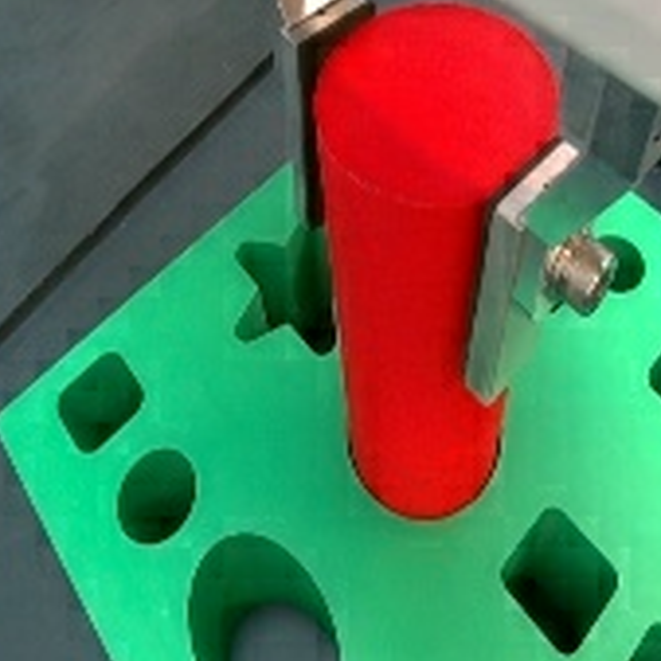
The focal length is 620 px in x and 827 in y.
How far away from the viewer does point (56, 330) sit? Somewhere near 313mm.
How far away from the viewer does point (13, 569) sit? Somewhere near 255mm.
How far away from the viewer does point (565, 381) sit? Somewhere near 208mm.
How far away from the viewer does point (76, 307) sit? Somewhere near 319mm.
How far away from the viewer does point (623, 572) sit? Somewhere near 175mm.
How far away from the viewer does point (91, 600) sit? Somewhere near 192mm.
